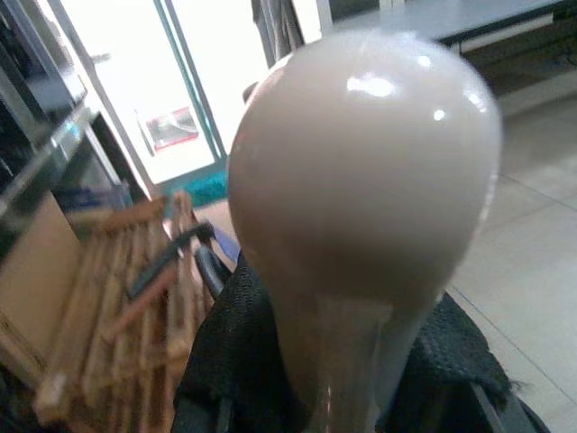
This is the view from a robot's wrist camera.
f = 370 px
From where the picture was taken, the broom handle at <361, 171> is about 5 centimetres away.
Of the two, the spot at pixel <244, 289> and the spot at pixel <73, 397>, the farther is the spot at pixel <73, 397>.
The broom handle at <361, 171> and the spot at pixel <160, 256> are 73 centimetres apart.
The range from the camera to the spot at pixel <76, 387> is 57 centimetres.
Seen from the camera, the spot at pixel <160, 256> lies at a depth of 72 centimetres.
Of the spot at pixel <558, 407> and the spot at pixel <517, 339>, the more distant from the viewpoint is the spot at pixel <517, 339>.
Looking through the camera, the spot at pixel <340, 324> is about 6 centimetres away.
